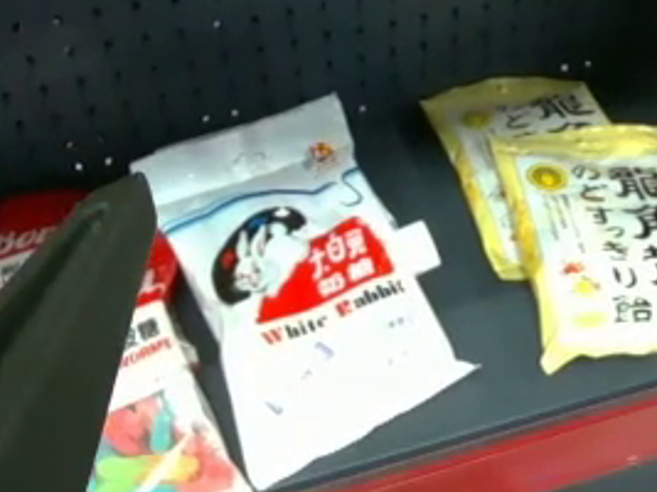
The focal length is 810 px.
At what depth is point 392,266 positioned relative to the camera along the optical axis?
0.47m

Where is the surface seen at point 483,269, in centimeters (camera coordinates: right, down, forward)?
(10.1, 1.6, 51.7)

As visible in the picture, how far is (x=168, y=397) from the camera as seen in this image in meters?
0.44

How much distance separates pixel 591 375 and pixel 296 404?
171 mm

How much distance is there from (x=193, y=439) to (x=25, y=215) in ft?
0.75

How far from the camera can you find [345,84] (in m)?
0.60

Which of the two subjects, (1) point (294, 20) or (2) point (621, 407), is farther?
(1) point (294, 20)

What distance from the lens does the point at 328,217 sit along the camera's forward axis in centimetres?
49.3

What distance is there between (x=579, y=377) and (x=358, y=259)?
146mm

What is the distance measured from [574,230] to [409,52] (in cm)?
19.0

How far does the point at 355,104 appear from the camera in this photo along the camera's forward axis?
616 mm

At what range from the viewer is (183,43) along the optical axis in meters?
0.55

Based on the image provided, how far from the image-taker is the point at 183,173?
0.51m

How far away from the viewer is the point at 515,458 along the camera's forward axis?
0.45m

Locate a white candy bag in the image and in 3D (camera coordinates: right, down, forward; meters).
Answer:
(313, 291), at (-0.008, 0.027, 0.468)

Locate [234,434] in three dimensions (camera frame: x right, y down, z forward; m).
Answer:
(-0.050, 0.103, 0.446)

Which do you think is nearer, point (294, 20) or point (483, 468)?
point (483, 468)

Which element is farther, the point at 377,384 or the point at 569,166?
the point at 569,166
